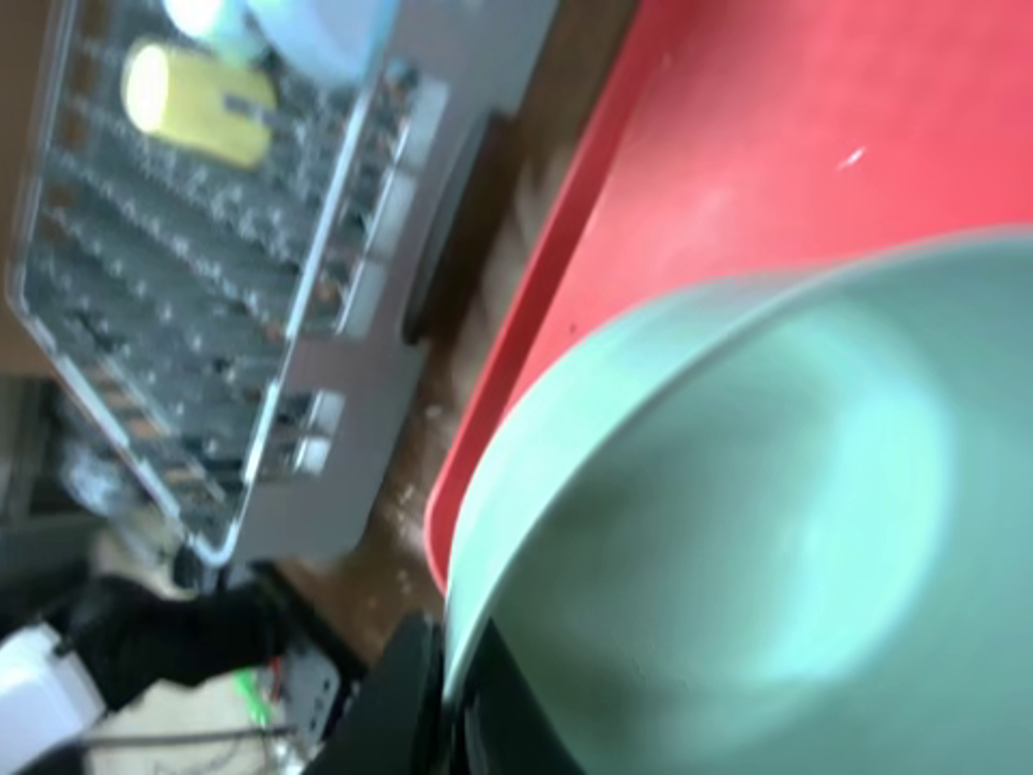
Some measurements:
the yellow cup aperture needed (millimetres) = 64
closer one (the yellow cup, the red tray) = red tray
